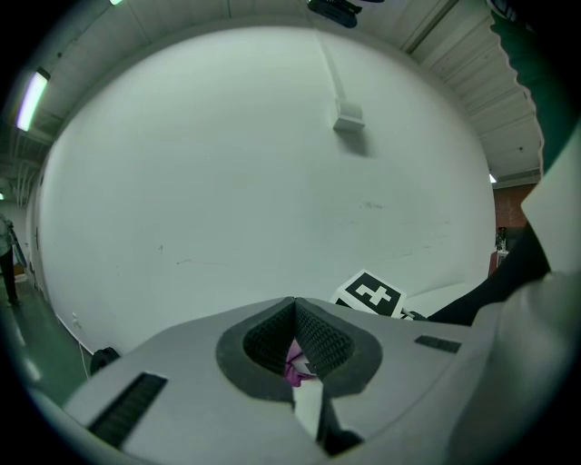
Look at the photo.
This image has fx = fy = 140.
Point (x=301, y=244) is how far from the camera?
[A] 32.4 centimetres
[B] 15.3 centimetres
[C] 7.2 centimetres
Answer:
[A] 32.4 centimetres
What's the depth of point (x=295, y=296) in this frame?
[A] 89.1 centimetres
[B] 32.2 centimetres
[C] 45.2 centimetres
[D] 63.5 centimetres
Answer:
[B] 32.2 centimetres
How far is point (x=207, y=228) from me, looking through this camera?
[A] 29.9 centimetres
[B] 71.3 centimetres
[C] 46.2 centimetres
Answer:
[A] 29.9 centimetres
Say the depth of point (x=254, y=253).
[A] 66.2 centimetres
[B] 31.2 centimetres
[C] 140.8 centimetres
[D] 299.2 centimetres
Answer:
[B] 31.2 centimetres
Checking: how far is point (x=266, y=193) from my camera right now?
[A] 31.4 centimetres
[B] 10.4 centimetres
[C] 6.0 centimetres
[D] 18.0 centimetres
Answer:
[A] 31.4 centimetres
So how far away from us is point (x=322, y=291) in this picture?
[A] 18.5 centimetres
[B] 32.9 centimetres
Answer:
[B] 32.9 centimetres
